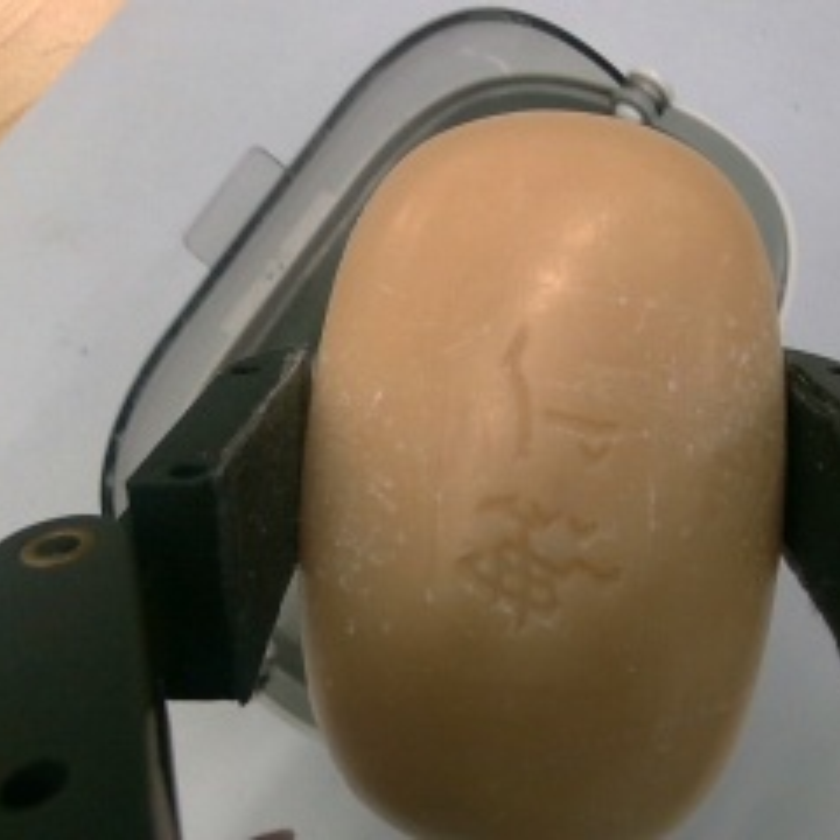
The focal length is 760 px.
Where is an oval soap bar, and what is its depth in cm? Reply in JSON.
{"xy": [544, 435], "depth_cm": 8.0}
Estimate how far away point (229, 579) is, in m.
0.08
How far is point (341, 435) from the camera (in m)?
0.09
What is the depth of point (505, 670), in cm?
8.0
